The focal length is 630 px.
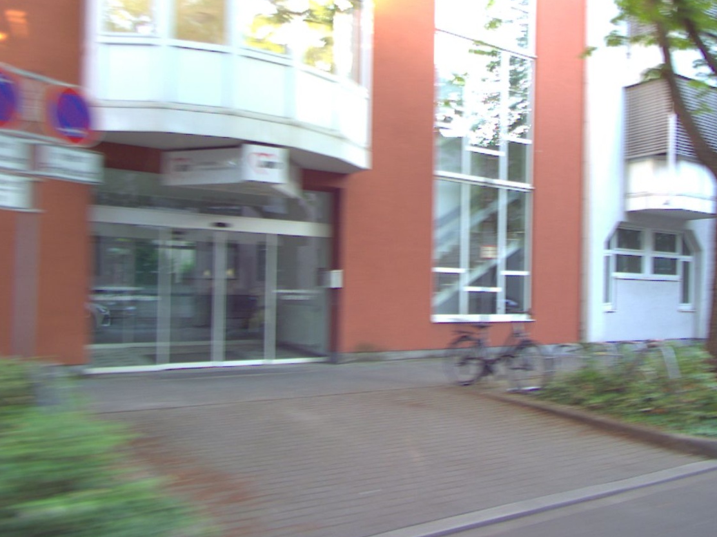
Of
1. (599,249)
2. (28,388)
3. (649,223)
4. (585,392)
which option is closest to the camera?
(28,388)

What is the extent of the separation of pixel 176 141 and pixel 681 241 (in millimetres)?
14151

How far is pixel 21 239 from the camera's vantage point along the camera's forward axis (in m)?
9.15

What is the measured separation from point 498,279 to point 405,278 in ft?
17.7

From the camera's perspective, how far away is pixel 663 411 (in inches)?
262

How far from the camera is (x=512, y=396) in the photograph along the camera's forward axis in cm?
814

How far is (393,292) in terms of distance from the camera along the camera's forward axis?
12141 millimetres

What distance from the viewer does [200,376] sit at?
366 inches

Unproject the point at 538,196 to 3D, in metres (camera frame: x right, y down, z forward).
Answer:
(4.07, -1.58, 14.17)

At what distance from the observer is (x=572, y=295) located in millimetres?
14728

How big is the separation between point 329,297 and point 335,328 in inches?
23.0

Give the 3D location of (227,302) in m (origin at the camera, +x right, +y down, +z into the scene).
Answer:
(-3.88, 0.99, 19.15)

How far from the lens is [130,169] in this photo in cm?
1068

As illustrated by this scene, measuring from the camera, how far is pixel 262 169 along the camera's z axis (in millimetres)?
9289

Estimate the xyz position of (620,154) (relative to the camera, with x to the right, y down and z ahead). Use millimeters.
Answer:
(6391, -2685, 15185)

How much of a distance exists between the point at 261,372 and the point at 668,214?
12016 millimetres

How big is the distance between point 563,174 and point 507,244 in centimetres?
215

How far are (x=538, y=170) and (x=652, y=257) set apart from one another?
254 inches

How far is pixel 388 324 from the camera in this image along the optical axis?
476 inches

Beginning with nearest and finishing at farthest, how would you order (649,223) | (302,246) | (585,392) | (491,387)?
(585,392)
(491,387)
(302,246)
(649,223)

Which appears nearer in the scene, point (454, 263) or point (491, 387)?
point (491, 387)

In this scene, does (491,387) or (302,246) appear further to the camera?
(302,246)

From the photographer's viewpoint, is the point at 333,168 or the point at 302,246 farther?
the point at 302,246
